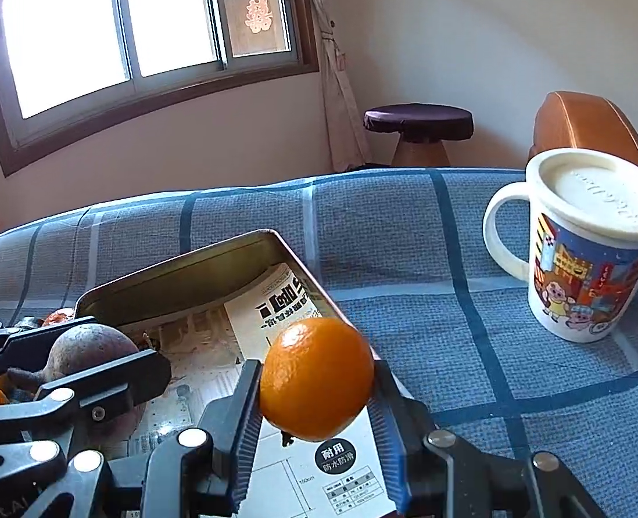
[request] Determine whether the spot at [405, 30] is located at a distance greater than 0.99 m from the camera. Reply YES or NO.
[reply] YES
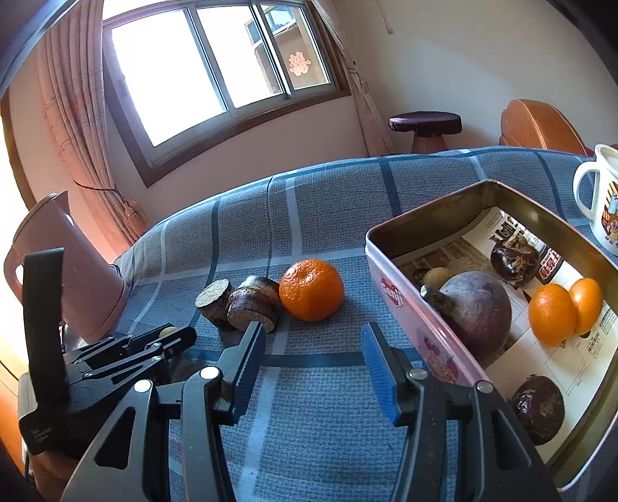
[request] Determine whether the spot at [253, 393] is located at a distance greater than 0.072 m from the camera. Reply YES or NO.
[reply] YES
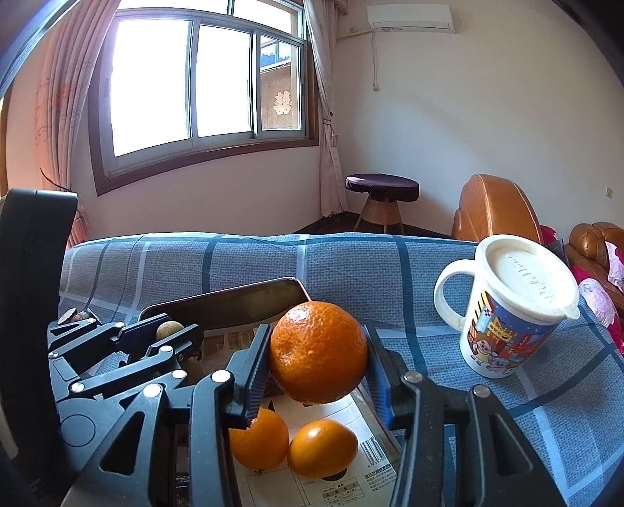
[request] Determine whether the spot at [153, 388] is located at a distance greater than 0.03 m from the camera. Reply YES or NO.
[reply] YES
